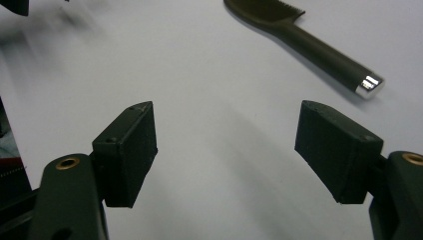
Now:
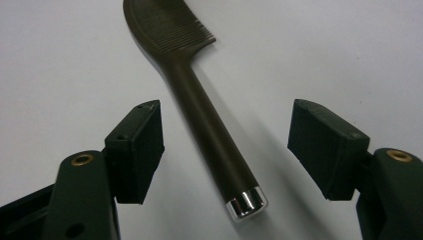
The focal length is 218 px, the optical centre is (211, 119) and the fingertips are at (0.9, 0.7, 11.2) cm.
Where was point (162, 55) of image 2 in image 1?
[272, 25]
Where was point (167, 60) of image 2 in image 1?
[278, 27]
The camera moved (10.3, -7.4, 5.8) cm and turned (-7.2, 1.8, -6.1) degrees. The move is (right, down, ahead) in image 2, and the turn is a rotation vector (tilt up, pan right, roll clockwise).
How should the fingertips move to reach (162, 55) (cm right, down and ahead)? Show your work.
Same point in image 1: (272, 25)
Lens distortion: small
Without the rotation = (272, 25) rotated by (7.2, -1.8, 6.1) degrees = (280, -1)
Parallax in x = 280 − 162 = 118 px
Pixels from centre = 280 − 211 = 69 px
Depth = (focal length × move right − pixels from centre × move ahead) / parallax = (218 × 10.3 − 69 × 5.8) / 118 = (2245.4 − 400.2) / 118 = 1845.2 / 118 = 15.6 cm
Right of the camera = (x − centre x) × depth / focal length = (162 − 211) × 15.6 / 218 = -3.5 cm
Down from the camera = (y − centre y) × depth / focal length = (55 − 119) × 15.6 / 218 = -4.6 cm
Offset = (right, down, depth) − fingertips = (-3.5, -4.6, 15.6) − (0.9, 0.7, 11.2) = (-4.4, -5.3, 4.4) cm
Between the fingers? no
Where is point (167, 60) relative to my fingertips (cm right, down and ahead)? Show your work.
Same point in image 1: (278, 27)
Lens distortion: small
Without the rotation = (278, 27) rotated by (7.2, -1.8, 6.1) degrees = (286, 2)
Parallax in x = 286 − 167 = 119 px
Pixels from centre = 286 − 211 = 75 px
Depth = (focal length × move right − pixels from centre × move ahead) / parallax = (218 × 10.3 − 75 × 5.8) / 119 = (2245.4 − 435) / 119 = 1810.4 / 119 = 15.2 cm
Right of the camera = (x − centre x) × depth / focal length = (167 − 211) × 15.2 / 218 = -3.1 cm
Down from the camera = (y − centre y) × depth / focal length = (60 − 119) × 15.2 / 218 = -4.1 cm
Offset = (right, down, depth) − fingertips = (-3.1, -4.1, 15.2) − (0.9, 0.7, 11.2) = (-4.0, -4.8, 4.0) cm
Between the fingers? no
